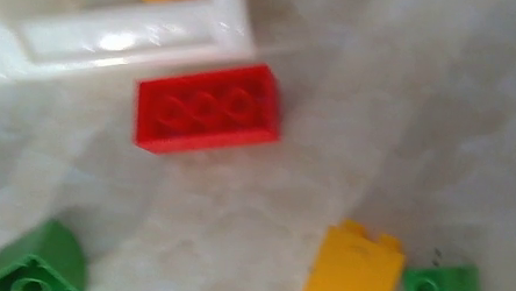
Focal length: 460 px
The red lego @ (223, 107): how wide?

1.3 inches

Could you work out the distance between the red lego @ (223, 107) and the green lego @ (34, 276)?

4.4 inches

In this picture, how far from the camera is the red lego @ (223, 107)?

8.1 inches

